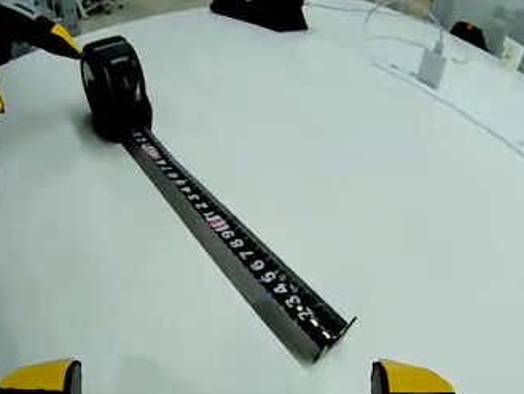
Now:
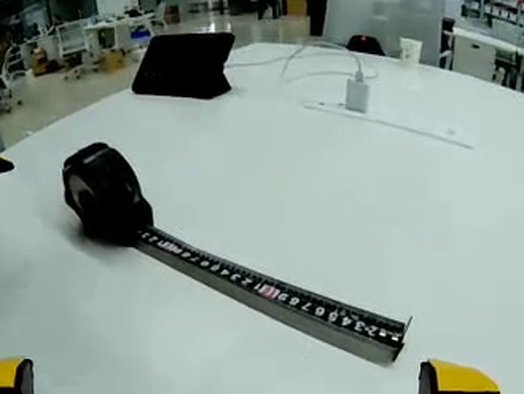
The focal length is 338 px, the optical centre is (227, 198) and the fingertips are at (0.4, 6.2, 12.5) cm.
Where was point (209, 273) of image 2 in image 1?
[172, 185]
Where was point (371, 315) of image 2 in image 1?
[313, 294]
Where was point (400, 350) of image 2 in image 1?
[325, 351]
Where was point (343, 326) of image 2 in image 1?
[273, 292]
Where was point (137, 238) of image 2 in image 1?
[128, 135]
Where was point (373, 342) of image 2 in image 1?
[298, 327]
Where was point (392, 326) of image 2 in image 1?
[330, 319]
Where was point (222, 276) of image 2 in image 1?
[182, 192]
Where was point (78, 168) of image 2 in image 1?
[89, 55]
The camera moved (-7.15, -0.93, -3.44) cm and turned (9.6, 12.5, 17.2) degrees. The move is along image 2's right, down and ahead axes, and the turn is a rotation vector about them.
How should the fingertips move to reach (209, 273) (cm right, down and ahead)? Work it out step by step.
In image 1: (172, 185)
Lens distortion: small
Without the rotation = (172, 185) rotated by (-9.6, -12.5, -17.2) degrees = (99, 272)
Parallax in x = 99 - 209 = -110 px
Pixels from centre = 99 - 227 = -128 px
Depth = (focal length * move right - pixels from centre * move ahead) / parallax = (338 * (-7.15) - (-128) * (-3.44)) / (-110) = (-2416.7 - 440.32) / (-110) = -2857.02 / (-110) = 26.0 cm
Right of the camera = (x - centre x) * depth / focal length = (209 - 227) * 26.0 / 338 = -1.4 cm
Down from the camera = (y - centre y) * depth / focal length = (273 - 198) * 26.0 / 338 = 5.8 cm
Offset = (right, down, depth) - fingertips = (-1.4, 5.8, 26.0) - (0.4, 6.2, 12.5) = (-1.8, -0.4, 13.5) cm
Is that point where the fingertips would close? no
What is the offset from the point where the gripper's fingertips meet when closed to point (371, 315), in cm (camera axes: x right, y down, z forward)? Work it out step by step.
In image 1: (313, 294)
Lens distortion: too large to triangulate
Estimated depth ~ 20.6 cm
Right of the camera ~ 9.9 cm
Down from the camera ~ 8.0 cm
Offset = (right, down, depth) - fingertips = (9.9, 8.0, 20.6) - (0.4, 6.2, 12.5) = (9.5, 1.8, 8.1) cm
Is that point where the fingertips would close? no
